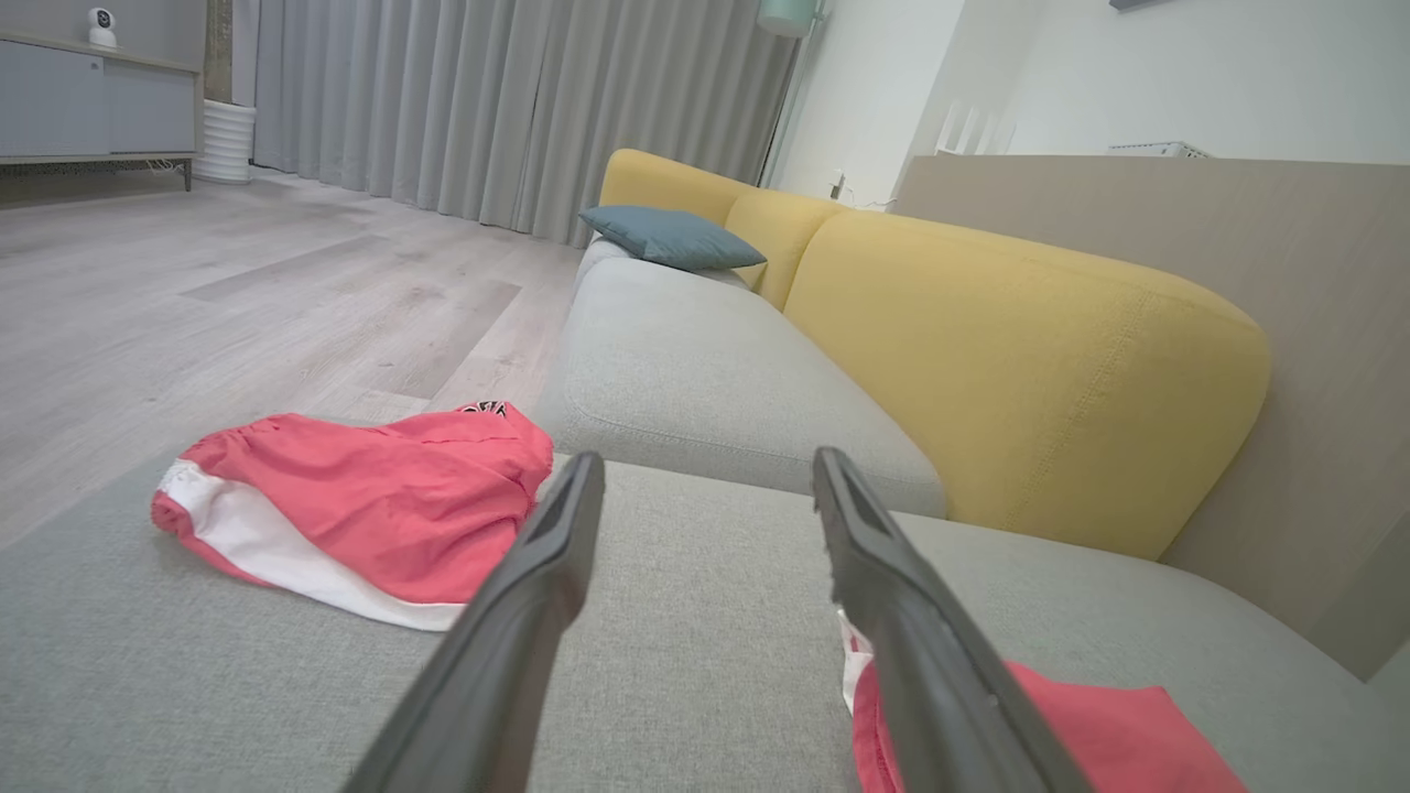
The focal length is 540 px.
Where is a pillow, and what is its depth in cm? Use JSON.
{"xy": [668, 238], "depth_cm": 166.6}
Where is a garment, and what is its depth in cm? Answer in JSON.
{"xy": [365, 516], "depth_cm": 27.1}
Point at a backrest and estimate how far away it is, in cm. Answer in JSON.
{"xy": [1064, 370], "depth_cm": 66.6}
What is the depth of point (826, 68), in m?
2.70
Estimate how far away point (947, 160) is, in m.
1.58
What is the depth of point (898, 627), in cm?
7.1
